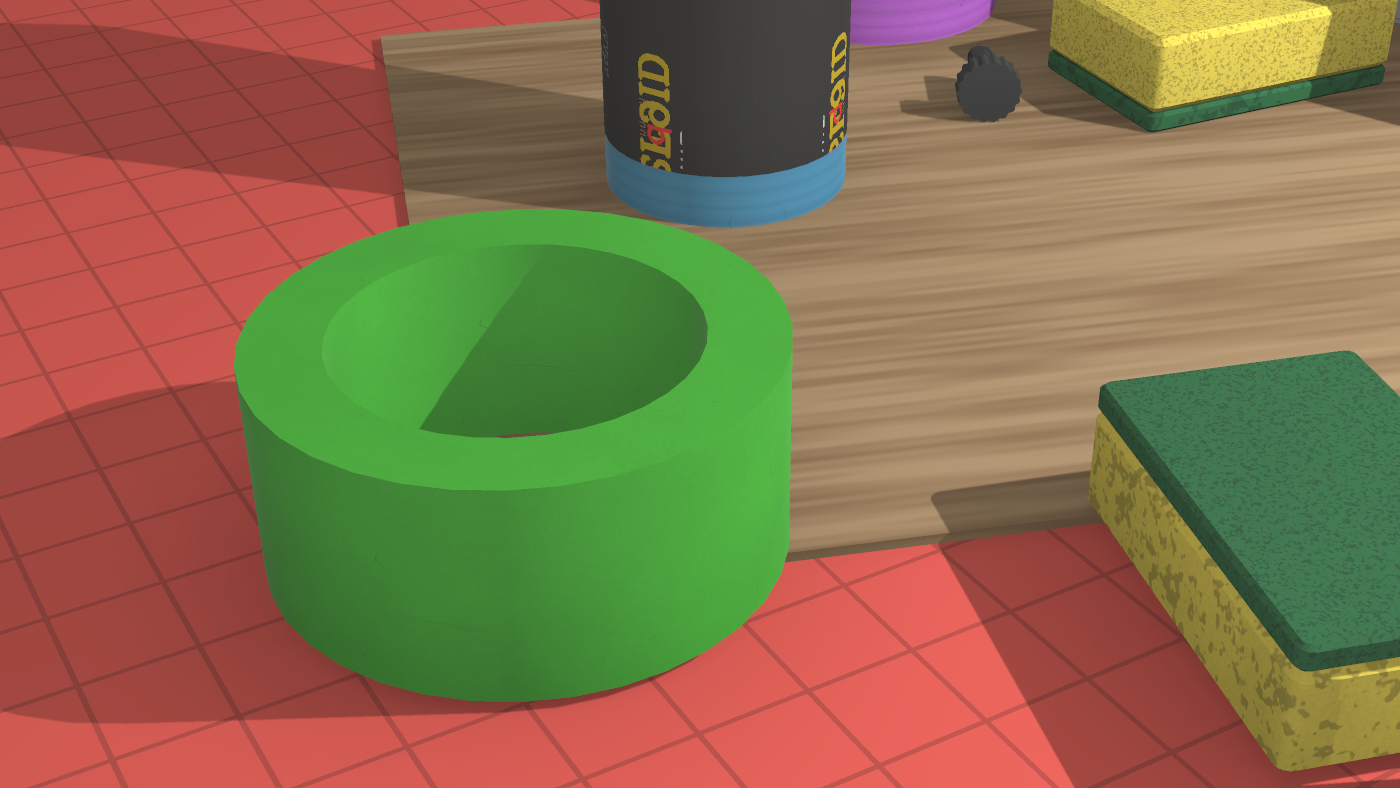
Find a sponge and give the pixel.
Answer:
[1217, 53]

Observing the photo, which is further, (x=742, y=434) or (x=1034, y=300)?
(x=1034, y=300)

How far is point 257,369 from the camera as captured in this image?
14.99 inches

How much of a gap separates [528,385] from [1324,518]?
17.3cm

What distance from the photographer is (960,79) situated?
587mm

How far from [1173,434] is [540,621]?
0.13m

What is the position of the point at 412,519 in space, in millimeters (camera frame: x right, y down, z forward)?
(-51, 22, 351)

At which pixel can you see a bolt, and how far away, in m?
(987, 85), 0.586 m

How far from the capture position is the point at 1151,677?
0.38 m

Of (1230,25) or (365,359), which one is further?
(1230,25)

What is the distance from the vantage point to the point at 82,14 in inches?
26.81

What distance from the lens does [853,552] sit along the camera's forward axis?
413mm

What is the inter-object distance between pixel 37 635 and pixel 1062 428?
22.4cm

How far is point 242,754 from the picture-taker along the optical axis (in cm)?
36.2

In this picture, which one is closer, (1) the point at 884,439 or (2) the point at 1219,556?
(2) the point at 1219,556

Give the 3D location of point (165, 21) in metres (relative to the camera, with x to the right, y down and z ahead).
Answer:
(-0.182, -0.127, 0.675)

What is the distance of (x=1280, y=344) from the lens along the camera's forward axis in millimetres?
480

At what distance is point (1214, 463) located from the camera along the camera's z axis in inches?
15.07

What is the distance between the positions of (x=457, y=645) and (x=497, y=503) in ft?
0.11
